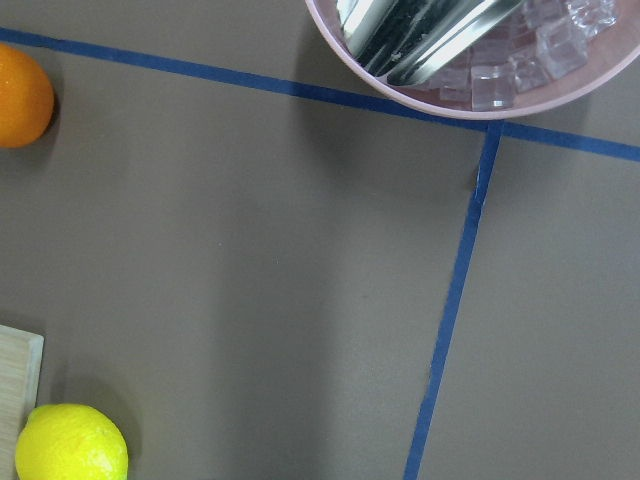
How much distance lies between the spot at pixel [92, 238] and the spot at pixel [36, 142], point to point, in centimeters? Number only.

8.7

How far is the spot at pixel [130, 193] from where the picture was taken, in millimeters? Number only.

357

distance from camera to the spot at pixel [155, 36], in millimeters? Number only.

346

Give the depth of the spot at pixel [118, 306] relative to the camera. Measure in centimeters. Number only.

36.5

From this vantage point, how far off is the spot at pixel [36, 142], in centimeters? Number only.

36.2

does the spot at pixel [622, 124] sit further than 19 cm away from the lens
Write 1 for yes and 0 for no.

1

